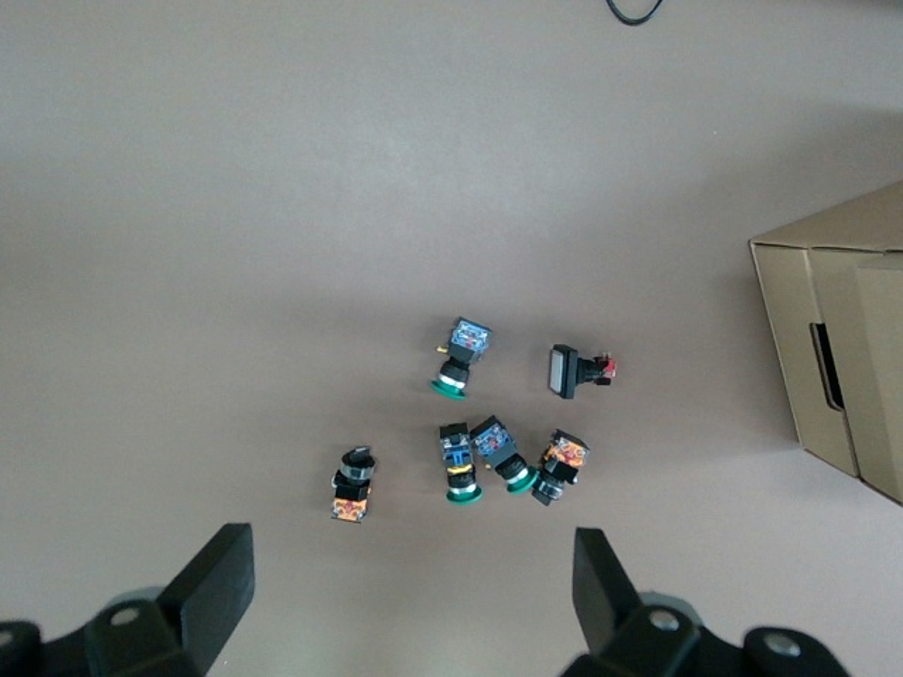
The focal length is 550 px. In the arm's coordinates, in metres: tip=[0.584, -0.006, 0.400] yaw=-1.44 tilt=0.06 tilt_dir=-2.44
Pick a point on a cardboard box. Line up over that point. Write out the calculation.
Cardboard box: at (828, 268)
Spot straight below the gripper: (427, 333)
Gap right in the picture ≈ 0.335 m
Gap up in the picture ≈ 0.067 m
Picture right, in the arm's axes = (cos(yaw), sin(yaw)) = (cos(-1.44), sin(-1.44)) = (0.130, -0.991)
Picture up, in the arm's axes = (-sin(yaw), cos(yaw)) = (0.991, 0.130)
Move = gap right × picture right + gap up × picture up = 0.335 × (0.130, -0.991) + 0.067 × (0.991, 0.130) = (0.110, -0.323) m
Goal = tip + move = (0.584, -0.006) + (0.110, -0.323) = (0.694, -0.329) m
Distance to move = √(0.110² + (-0.323)²) = 0.341 m
Lined up already (within 0.02 m)? 0.341 ≥ 0.02, so no
